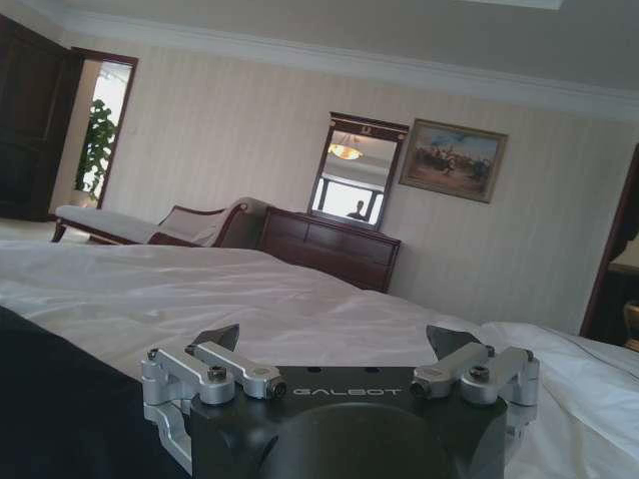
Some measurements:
Query: At what distance from the camera does pixel x=433, y=126 appear (m)? No need to be exact.
Result: approx. 3.5 meters
Query: closer one? pixel x=475, y=93 / pixel x=495, y=327
Result: pixel x=495, y=327
Query: Determine whether pixel x=362, y=32 is positioned at a distance of less than 7.8 meters from the camera. True or false?
Result: true
